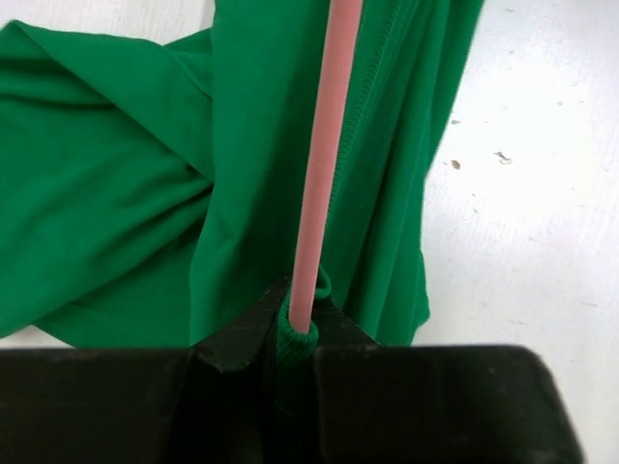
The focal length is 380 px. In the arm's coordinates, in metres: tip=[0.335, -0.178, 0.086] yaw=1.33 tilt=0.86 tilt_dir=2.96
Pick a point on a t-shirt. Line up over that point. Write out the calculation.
T-shirt: pixel (117, 185)
Where the gripper would land: (311, 260)
Gap right in the image ≈ -0.111 m
Gap up in the image ≈ 0.046 m
Image right, in the arm's axes = (cos(yaw), sin(yaw)) = (cos(1.33), sin(1.33)) = (0.238, 0.971)
Image up, in the arm's axes = (-sin(yaw), cos(yaw)) = (-0.971, 0.238)
Move = gap right × image right + gap up × image up = -0.111 × (0.238, 0.971) + 0.046 × (-0.971, 0.238) = (-0.071, -0.097) m
New position = tip + move = (0.335, -0.178) + (-0.071, -0.097) = (0.264, -0.275) m
Length of the move = √((-0.071)² + (-0.097)²) = 0.120 m
Lined up to begin with (within 0.02 m)? 0.120 ≥ 0.02, so no
